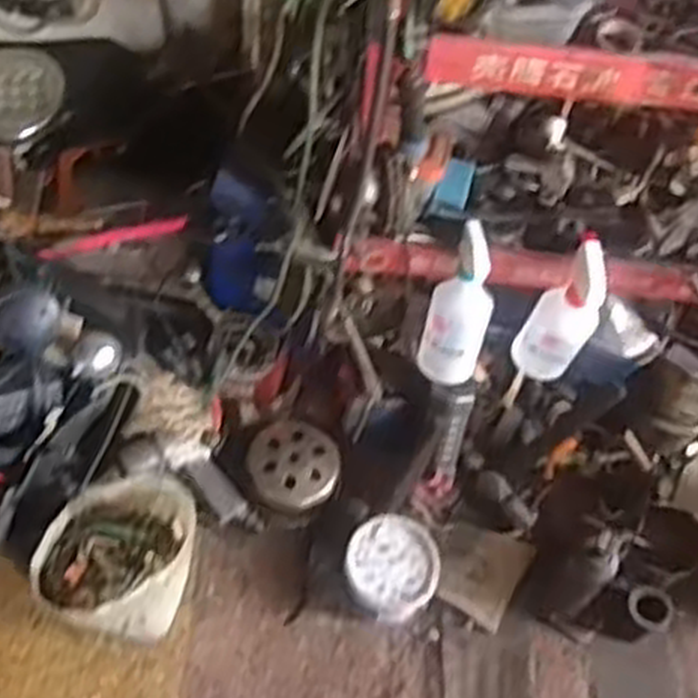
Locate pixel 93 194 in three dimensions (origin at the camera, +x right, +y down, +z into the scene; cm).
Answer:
(-40.2, -24.2, 155.6)

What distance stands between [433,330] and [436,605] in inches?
15.23

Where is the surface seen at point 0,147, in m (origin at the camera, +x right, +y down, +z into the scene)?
(-0.508, -0.292, 1.423)

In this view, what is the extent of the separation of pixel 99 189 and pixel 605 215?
77.4 centimetres

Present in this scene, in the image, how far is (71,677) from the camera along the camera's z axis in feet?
4.355

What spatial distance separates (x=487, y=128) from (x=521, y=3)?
288 millimetres

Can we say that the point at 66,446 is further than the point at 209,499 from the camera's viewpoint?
No

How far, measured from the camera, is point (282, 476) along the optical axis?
141.1cm

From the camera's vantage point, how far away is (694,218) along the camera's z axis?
4.106 ft

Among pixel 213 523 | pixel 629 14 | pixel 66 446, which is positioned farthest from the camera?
pixel 213 523

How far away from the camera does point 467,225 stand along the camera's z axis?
1.210 meters

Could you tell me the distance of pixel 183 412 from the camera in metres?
1.438

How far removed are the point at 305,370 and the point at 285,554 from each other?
26.1 centimetres

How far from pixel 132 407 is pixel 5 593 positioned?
11.67 inches

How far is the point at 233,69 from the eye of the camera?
1.450 metres

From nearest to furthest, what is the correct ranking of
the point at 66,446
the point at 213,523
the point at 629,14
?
the point at 629,14 < the point at 66,446 < the point at 213,523

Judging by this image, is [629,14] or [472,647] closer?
[629,14]

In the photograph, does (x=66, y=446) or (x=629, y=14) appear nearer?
(x=629, y=14)

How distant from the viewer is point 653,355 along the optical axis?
56.47 inches

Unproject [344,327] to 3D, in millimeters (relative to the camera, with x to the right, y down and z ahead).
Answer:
(-7, -27, 1267)

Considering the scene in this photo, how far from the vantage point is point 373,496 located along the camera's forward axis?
56.08 inches

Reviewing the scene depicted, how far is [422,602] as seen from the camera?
1340 millimetres

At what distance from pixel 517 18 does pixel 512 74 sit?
0.057m
